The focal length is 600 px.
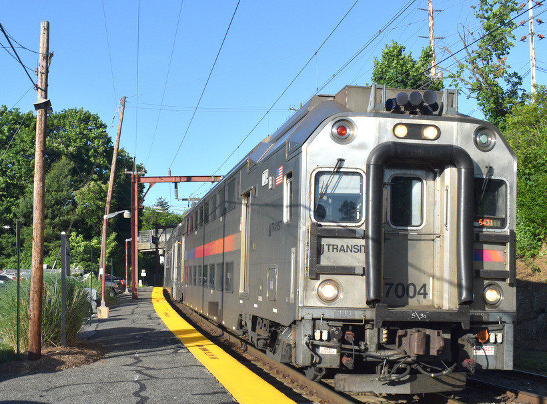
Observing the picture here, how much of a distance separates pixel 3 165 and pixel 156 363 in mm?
45953

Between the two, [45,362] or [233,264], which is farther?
[233,264]

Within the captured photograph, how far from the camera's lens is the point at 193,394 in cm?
783

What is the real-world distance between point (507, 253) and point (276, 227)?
9.87ft

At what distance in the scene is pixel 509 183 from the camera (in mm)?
7415

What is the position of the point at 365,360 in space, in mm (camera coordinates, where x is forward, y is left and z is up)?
(7160, -1108, -1899)

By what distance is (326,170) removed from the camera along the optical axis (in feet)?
23.5

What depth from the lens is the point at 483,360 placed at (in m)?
7.07

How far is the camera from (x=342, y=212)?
23.3 feet

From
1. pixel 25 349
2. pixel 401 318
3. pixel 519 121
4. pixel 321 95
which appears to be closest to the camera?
pixel 401 318

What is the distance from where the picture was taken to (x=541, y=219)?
1630cm

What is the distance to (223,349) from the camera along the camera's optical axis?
13017mm

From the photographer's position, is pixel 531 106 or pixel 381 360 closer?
pixel 381 360

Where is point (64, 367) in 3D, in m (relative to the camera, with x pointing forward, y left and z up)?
(10.01, 3.49, -2.77)

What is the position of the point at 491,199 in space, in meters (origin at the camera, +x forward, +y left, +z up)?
(7.38, -2.68, 0.03)

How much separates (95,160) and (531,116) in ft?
144

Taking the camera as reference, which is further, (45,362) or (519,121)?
(519,121)

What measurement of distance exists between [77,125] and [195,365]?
50155mm

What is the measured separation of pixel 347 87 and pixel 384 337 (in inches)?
138

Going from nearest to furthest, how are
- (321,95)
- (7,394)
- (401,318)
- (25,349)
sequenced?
(401,318)
(7,394)
(321,95)
(25,349)

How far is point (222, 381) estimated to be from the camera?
868cm

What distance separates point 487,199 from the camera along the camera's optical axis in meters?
7.36

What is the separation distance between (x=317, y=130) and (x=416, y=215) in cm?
161
